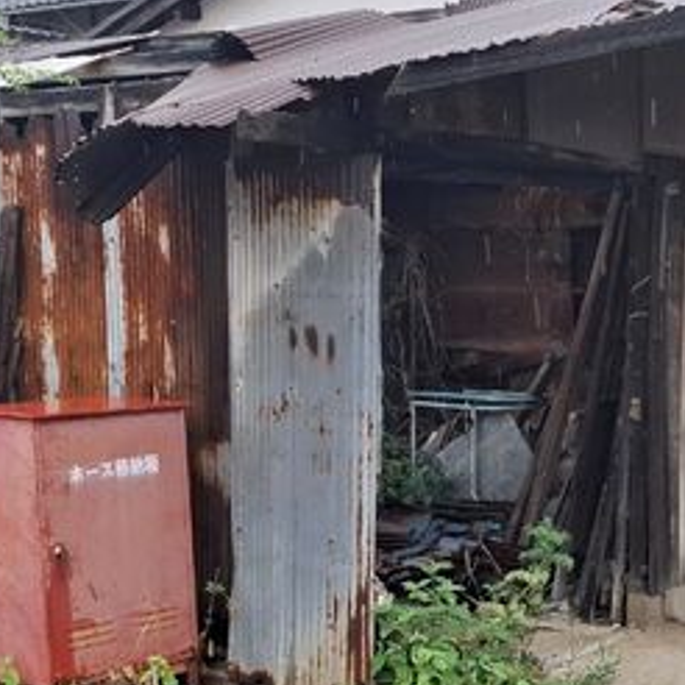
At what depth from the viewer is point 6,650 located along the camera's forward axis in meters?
5.56

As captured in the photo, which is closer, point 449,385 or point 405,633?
point 405,633

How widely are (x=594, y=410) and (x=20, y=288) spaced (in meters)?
2.99

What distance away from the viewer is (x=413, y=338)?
28.3 ft

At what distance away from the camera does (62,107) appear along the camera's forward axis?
673 centimetres

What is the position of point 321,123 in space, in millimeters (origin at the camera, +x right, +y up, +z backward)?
(-73, 809, -5359)

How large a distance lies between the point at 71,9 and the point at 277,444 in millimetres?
13749

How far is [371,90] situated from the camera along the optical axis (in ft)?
17.5

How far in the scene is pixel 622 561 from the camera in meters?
7.30

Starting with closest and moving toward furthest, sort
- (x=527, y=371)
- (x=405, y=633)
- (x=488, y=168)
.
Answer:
(x=405, y=633) < (x=488, y=168) < (x=527, y=371)

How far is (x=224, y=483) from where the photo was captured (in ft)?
19.9

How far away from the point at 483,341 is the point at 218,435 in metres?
2.75

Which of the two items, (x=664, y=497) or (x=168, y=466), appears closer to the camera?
(x=168, y=466)

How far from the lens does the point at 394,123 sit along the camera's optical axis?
562cm

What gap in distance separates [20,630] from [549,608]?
10.2ft

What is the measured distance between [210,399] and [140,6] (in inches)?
304

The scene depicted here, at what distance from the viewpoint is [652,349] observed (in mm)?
7202

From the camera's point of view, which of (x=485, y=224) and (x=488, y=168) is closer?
(x=488, y=168)

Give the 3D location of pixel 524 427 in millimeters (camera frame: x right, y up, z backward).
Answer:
(1050, -488, -8112)

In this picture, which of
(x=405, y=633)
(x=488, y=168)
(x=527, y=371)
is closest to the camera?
(x=405, y=633)

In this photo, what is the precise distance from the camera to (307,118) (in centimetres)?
530

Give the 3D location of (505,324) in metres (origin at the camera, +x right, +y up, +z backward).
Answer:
(0.96, 0.11, -8.37)

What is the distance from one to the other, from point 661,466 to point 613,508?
14.7 inches
